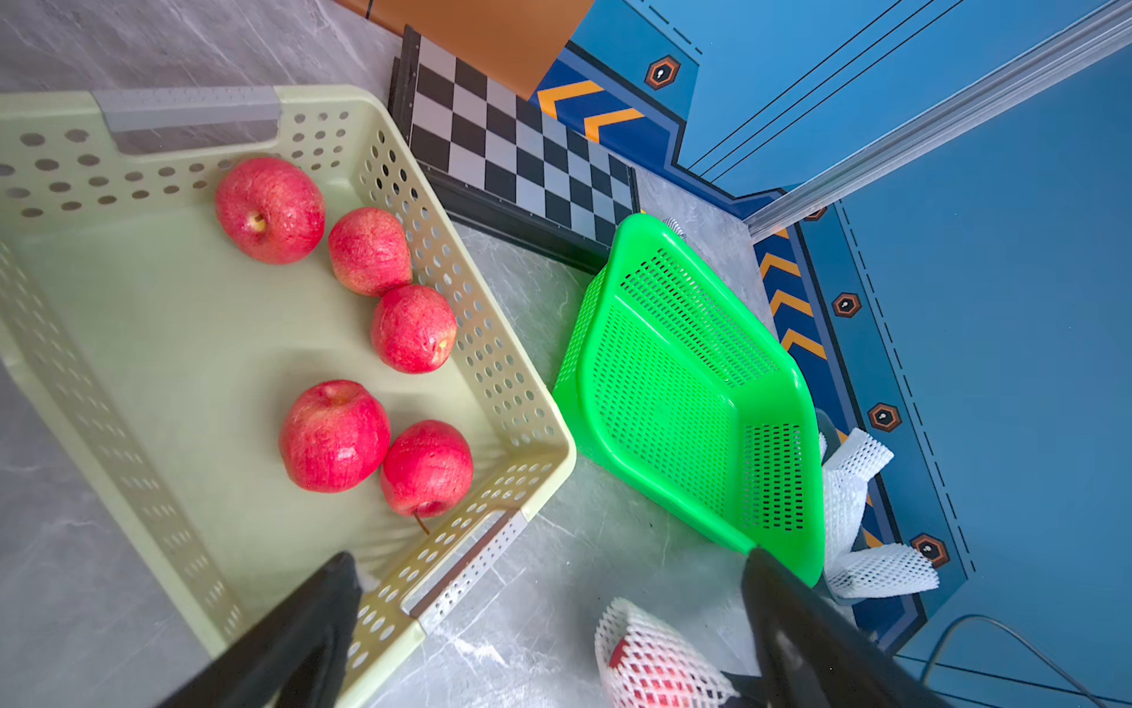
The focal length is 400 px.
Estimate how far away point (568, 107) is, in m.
0.560
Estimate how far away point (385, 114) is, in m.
0.282
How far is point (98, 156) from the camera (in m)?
0.202
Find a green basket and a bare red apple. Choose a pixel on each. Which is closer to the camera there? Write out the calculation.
Green basket: at (681, 394), depth ≈ 52.4 cm
Bare red apple: at (414, 320), depth ≈ 27.4 cm
Compare the depths: 27.4 < 52.4
Closer to the camera: bare red apple
